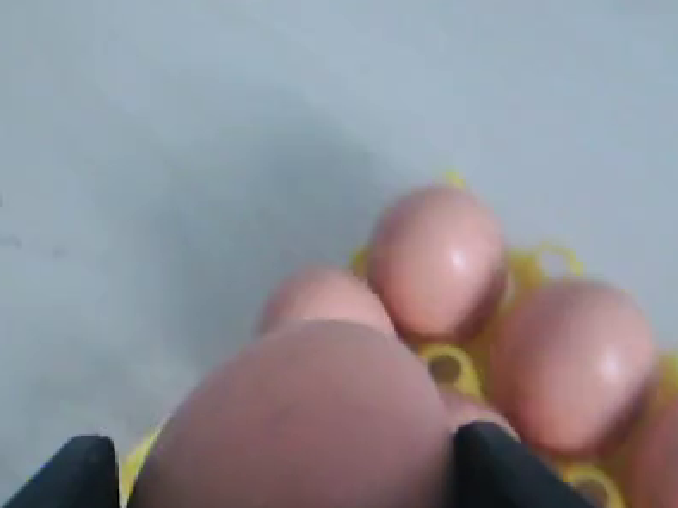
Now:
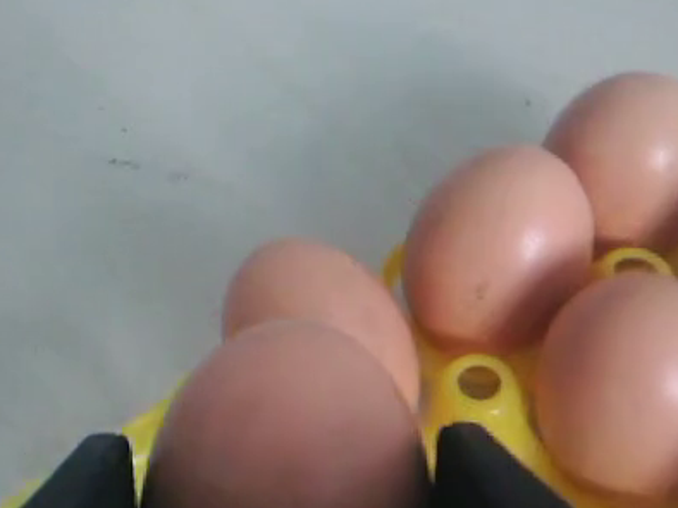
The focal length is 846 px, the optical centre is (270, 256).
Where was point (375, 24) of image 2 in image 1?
[232, 86]
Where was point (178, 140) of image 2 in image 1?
[55, 215]
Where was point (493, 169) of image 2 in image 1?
[319, 294]
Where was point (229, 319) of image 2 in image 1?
hidden
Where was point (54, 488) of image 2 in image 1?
on the gripper
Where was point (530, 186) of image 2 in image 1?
[350, 309]
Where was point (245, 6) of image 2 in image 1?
[109, 68]
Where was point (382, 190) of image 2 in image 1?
[246, 259]
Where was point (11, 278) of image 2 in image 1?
out of view
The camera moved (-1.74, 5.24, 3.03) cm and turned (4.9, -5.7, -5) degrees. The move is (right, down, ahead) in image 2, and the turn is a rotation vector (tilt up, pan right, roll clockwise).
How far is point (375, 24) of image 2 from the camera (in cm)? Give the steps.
Match in image 1: (232, 86)
Lens distortion: small
Corrected for the turn = (232, 86) rotated by (-4.9, 5.7, 5) degrees = (328, 161)
Shift in y = 161 − 24 = 137 px
Pixels from centre = 161 − 256 = -95 px
Depth = (focal length × move down − pixels from centre × move ahead) ÷ shift = (846 × 5.24 − (-95) × 3.03) ÷ 137 = (4433.04 − (-287.85)) ÷ 137 = 4720.89 ÷ 137 = 34.5 cm
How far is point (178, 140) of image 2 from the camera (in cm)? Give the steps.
Match in image 1: (55, 215)
Lens distortion: small
Corrected for the turn = (55, 215) rotated by (-4.9, 5.7, 5) degrees = (144, 273)
Shift in y = 273 − 140 = 133 px
Pixels from centre = 273 − 256 = 17 px
Depth = (focal length × move down − pixels from centre × move ahead) ÷ shift = (846 × 5.24 − 17 × 3.03) ÷ 133 = (4433.04 − 51.51) ÷ 133 = 4381.53 ÷ 133 = 32.9 cm
